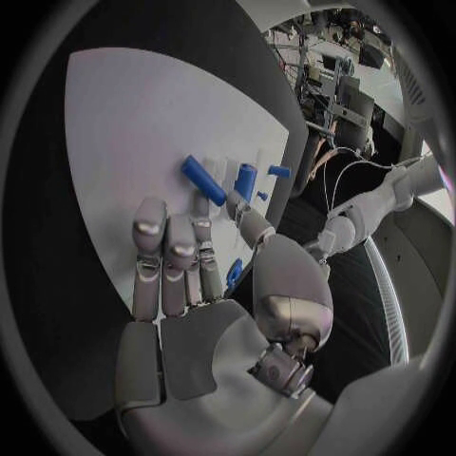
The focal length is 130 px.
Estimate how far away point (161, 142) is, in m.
0.08
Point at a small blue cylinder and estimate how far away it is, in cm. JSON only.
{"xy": [190, 166], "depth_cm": 10.0}
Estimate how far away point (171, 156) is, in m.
0.09
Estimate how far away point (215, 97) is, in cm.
9.6
